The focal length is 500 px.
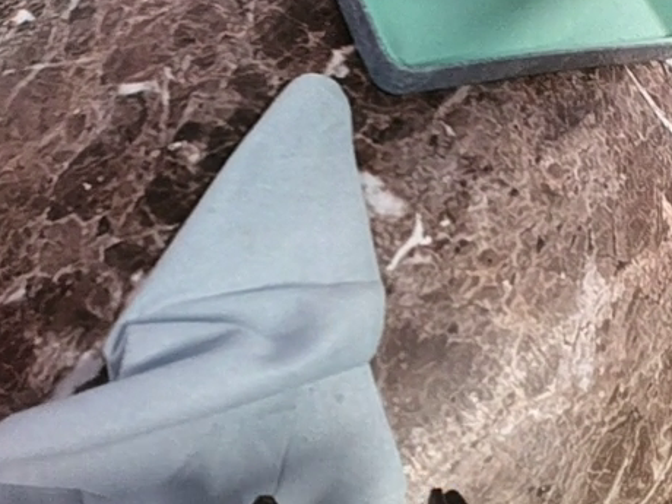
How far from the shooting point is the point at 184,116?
126 millimetres

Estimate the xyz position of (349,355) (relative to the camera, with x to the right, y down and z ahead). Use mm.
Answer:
(3, 23, 110)

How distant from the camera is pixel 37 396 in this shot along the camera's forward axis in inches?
4.10

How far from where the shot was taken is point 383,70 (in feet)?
0.42

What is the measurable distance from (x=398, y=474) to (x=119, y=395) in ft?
0.23

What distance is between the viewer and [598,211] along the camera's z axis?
0.15 m

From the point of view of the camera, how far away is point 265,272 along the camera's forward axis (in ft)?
0.39

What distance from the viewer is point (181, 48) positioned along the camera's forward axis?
13.0 cm

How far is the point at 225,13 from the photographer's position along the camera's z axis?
0.14m

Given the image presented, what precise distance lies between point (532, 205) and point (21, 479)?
152 millimetres

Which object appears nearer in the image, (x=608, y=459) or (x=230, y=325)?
(x=230, y=325)

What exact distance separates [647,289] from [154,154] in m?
0.16

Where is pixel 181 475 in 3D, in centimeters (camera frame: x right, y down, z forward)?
(-3.6, 5.2, 10.5)

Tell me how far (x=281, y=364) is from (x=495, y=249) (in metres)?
0.07

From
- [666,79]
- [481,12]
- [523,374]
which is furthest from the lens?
[666,79]

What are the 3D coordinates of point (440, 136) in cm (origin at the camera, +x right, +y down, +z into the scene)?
(3.0, -3.4, 14.1)

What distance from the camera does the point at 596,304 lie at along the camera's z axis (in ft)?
0.47

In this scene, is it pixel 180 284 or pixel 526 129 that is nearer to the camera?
pixel 180 284

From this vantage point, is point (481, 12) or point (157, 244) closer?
point (157, 244)

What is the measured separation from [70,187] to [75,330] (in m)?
0.04

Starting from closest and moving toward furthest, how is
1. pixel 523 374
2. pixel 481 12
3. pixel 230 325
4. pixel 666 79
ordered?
pixel 230 325 → pixel 523 374 → pixel 481 12 → pixel 666 79

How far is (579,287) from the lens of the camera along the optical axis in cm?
14.1

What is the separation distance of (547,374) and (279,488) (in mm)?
81
